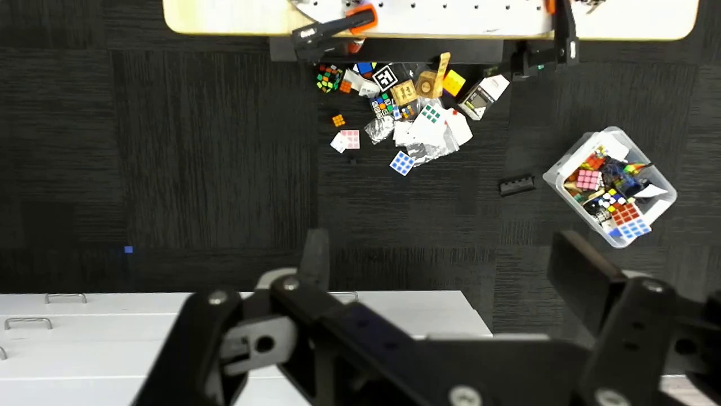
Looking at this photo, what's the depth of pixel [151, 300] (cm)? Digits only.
123
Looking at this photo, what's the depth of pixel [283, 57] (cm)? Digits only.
121
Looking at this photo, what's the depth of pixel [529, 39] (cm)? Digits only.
60
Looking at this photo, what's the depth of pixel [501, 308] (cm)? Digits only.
149
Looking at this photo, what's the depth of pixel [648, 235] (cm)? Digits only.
146
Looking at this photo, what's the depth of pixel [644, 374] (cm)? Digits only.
8
